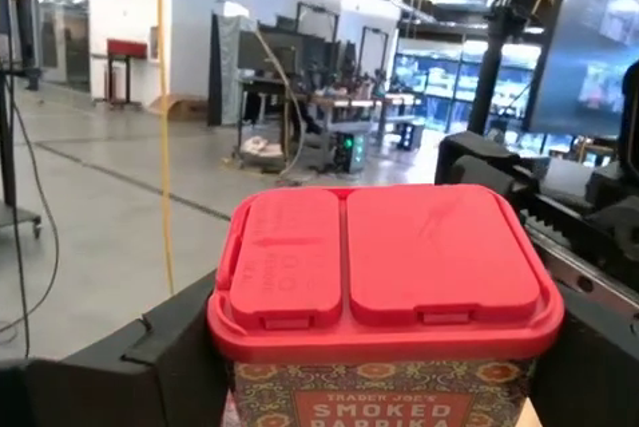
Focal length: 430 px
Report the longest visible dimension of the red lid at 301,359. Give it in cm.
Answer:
Roughly 6.3 centimeters at its longest.
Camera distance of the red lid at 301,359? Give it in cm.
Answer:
Its depth is about 7.6 centimeters.
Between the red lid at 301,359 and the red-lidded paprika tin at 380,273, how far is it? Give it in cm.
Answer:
Approximately 2.1 centimeters.
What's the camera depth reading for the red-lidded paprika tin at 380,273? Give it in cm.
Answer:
Depth: 8.2 centimeters.
